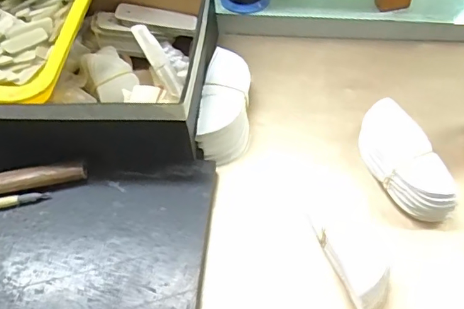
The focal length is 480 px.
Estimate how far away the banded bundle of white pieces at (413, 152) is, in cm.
51.9
